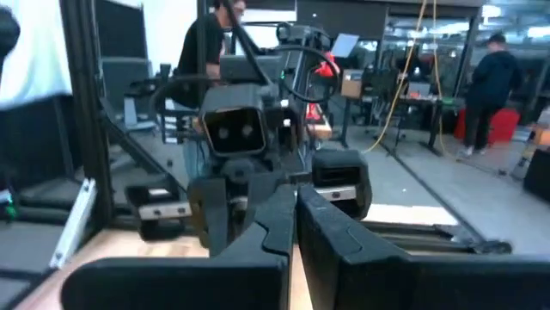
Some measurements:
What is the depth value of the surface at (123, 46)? 2.66 m.
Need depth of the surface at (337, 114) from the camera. 4.40 m.
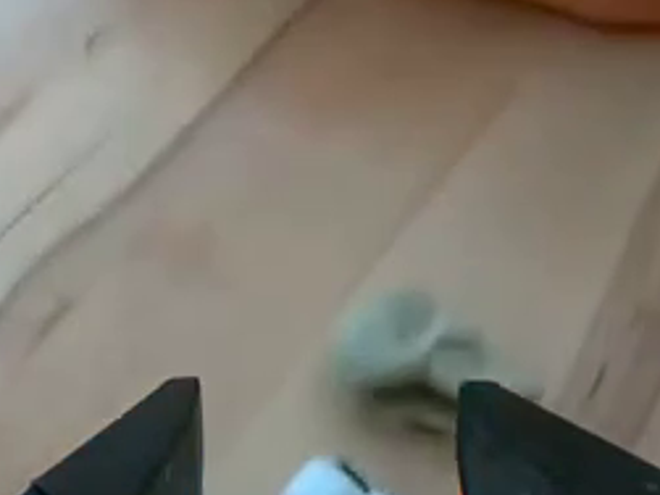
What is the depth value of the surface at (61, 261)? 0.17 m.
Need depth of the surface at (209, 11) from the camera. 0.21 m.
